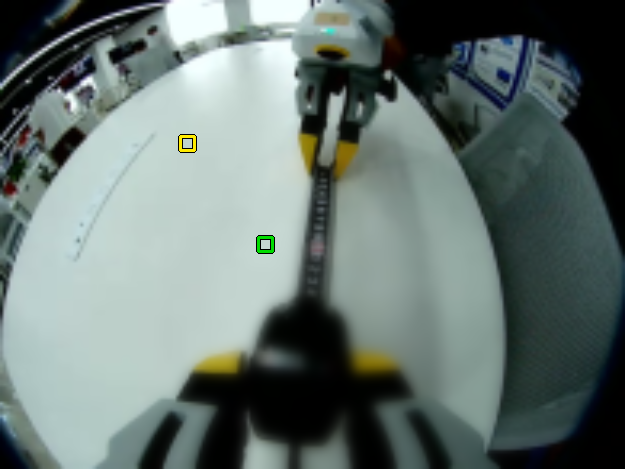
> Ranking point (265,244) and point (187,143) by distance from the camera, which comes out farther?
point (187,143)
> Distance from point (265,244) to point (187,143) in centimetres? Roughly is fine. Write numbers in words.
twenty-five centimetres
